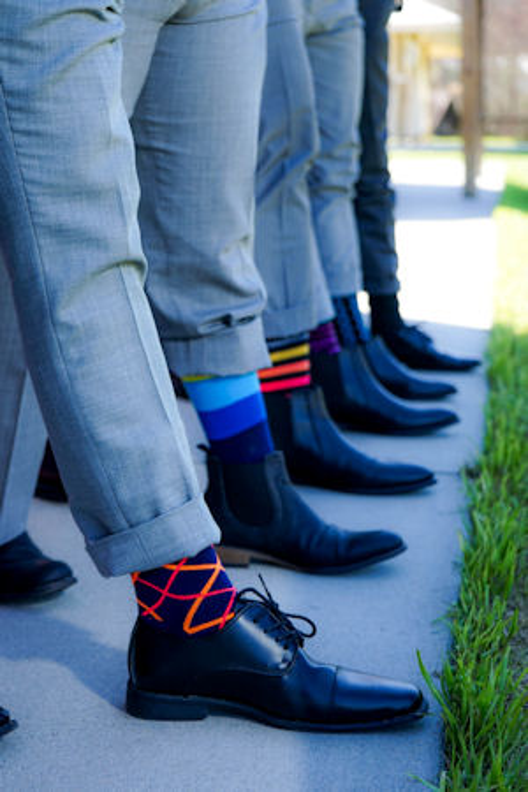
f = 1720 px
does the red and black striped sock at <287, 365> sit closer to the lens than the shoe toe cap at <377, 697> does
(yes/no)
No
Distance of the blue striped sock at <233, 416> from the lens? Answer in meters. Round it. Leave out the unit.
2.2
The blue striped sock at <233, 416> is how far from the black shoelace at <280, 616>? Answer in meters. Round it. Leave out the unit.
0.4
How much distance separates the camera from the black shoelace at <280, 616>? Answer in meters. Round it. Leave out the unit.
1.9
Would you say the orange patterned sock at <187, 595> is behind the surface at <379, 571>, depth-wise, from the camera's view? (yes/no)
No
